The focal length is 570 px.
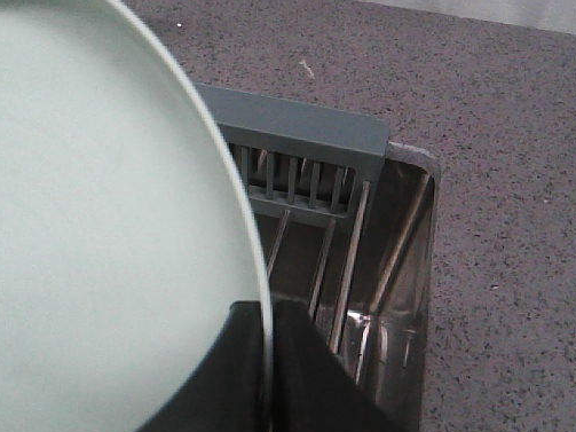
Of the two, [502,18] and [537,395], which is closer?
[537,395]

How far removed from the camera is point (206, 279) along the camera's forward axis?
0.452ft

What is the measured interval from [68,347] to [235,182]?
0.069 m

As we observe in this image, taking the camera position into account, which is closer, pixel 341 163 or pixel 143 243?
pixel 143 243

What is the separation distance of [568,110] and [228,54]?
253 mm

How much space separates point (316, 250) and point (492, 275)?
123 mm

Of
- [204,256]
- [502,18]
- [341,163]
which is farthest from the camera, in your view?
[502,18]

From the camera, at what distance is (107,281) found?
0.146 meters

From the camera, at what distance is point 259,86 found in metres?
0.419

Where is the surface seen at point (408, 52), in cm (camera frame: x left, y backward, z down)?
(-9.5, -45.4, -13.0)

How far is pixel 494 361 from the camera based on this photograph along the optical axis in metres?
0.282

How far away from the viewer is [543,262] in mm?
323

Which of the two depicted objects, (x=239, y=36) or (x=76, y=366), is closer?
(x=76, y=366)

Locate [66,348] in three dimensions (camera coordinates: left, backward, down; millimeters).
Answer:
(58, -150, 35)

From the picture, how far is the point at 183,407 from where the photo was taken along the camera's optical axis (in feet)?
0.253

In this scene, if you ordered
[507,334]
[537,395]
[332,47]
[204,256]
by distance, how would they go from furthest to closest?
[332,47], [507,334], [537,395], [204,256]

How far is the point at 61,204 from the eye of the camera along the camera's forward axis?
0.148 metres

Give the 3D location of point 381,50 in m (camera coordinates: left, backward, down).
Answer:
(-0.075, -0.454, -0.132)

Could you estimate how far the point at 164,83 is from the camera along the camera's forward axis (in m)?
0.137

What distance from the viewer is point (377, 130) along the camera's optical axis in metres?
0.386

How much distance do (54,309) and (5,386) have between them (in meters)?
0.026

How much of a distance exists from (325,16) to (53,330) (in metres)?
0.401

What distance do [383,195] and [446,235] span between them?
6.7cm
